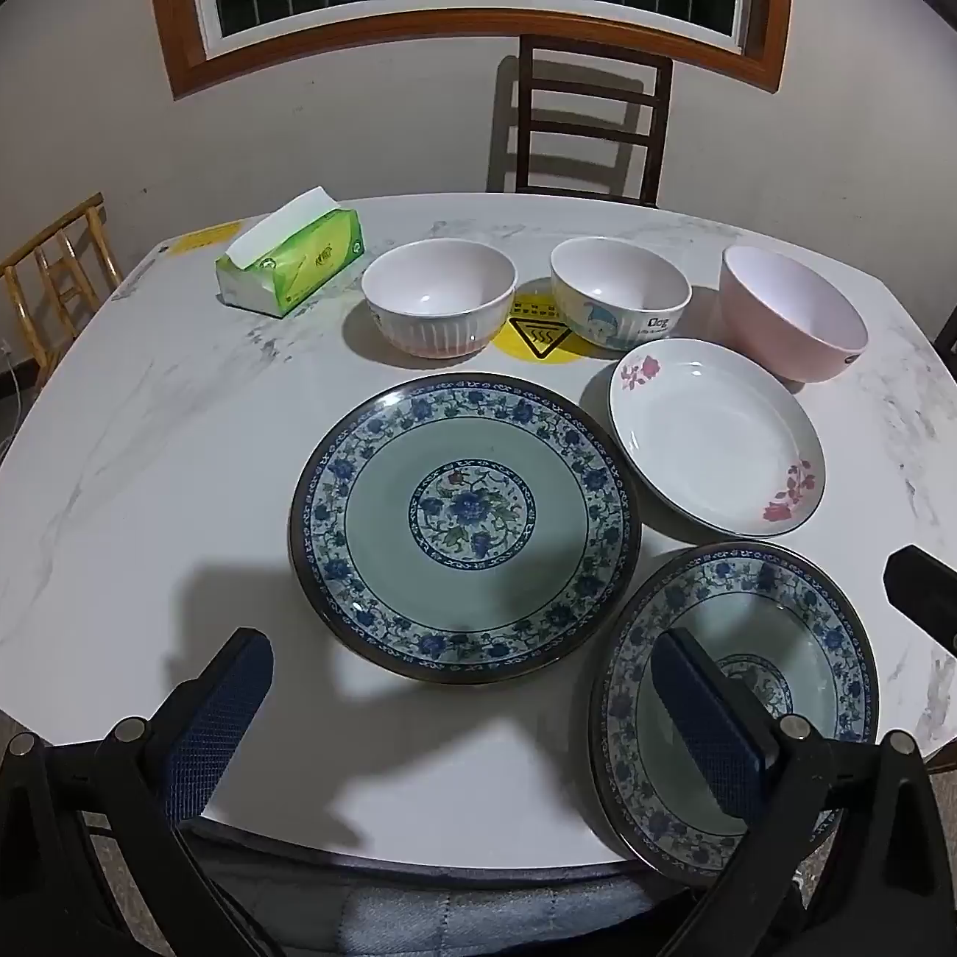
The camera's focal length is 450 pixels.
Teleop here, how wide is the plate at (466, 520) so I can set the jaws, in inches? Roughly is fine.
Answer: 8in wide.
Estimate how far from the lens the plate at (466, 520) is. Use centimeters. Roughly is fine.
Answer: It's roughly 26cm from the lens.
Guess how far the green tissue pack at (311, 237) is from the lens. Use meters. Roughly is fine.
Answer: Somewhere near 0.36m.
